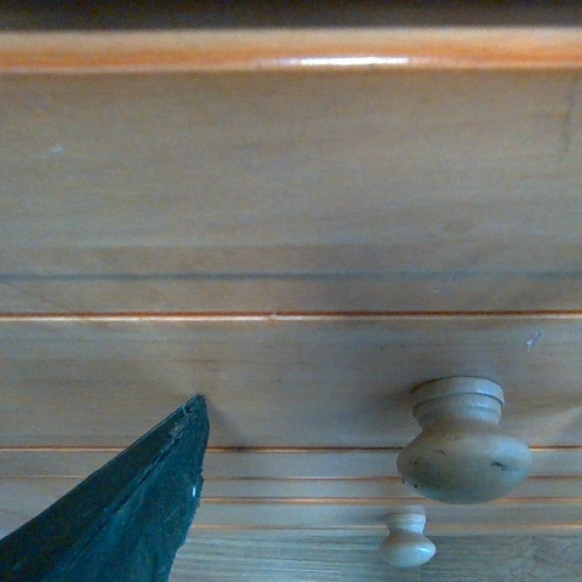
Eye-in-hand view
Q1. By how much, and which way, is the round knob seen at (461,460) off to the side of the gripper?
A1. right 0.4 inches

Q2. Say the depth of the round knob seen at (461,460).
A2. 3.2 inches

